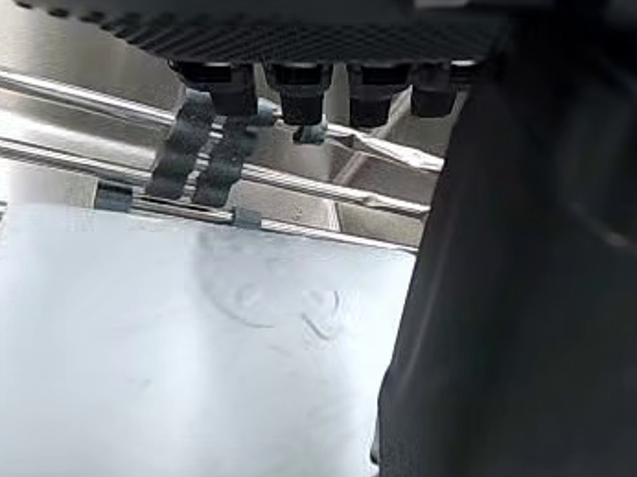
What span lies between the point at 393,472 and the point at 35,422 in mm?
91

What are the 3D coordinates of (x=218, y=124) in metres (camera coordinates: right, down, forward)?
(-0.039, -0.045, 0.212)

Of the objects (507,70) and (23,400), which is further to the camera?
(23,400)

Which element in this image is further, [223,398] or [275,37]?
[223,398]

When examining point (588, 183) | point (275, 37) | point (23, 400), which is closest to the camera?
point (588, 183)

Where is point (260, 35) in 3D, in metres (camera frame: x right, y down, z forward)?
(-0.007, -0.026, 0.069)

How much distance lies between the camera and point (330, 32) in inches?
2.57

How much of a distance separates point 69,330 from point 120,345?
0.013m

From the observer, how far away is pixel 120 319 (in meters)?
0.144

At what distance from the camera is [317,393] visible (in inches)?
6.12

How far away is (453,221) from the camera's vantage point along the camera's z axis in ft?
0.205

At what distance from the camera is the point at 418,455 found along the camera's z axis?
2.82 inches

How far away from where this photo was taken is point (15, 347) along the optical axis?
133 millimetres

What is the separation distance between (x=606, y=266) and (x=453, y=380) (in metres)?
0.023

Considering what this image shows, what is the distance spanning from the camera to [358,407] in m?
0.157

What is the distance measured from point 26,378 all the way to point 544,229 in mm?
126

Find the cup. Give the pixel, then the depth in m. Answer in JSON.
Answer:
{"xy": [155, 395], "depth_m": 0.141}

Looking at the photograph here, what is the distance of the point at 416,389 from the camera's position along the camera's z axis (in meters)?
0.072
